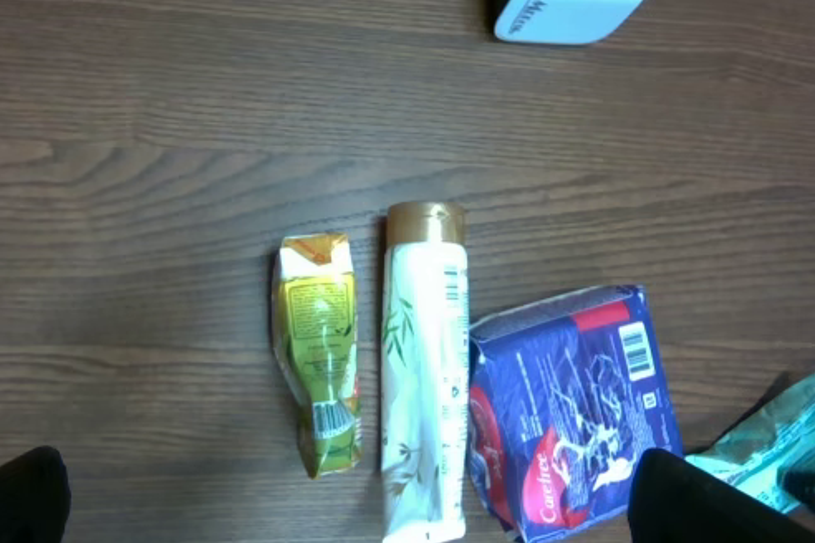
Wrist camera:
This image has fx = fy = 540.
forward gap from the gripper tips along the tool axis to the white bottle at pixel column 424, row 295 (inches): 8.0
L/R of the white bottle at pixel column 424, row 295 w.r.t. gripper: right
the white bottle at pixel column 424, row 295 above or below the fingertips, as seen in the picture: above
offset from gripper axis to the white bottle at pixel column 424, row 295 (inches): 1.9 to the right, 2.6 down
